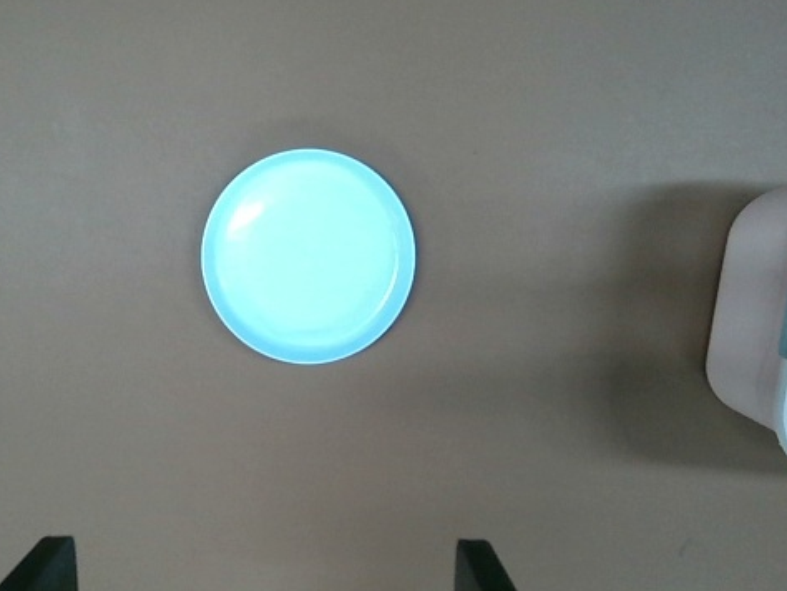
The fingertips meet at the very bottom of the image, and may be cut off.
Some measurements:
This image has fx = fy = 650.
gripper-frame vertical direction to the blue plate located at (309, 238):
up
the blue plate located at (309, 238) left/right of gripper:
right
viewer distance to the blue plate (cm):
57.1
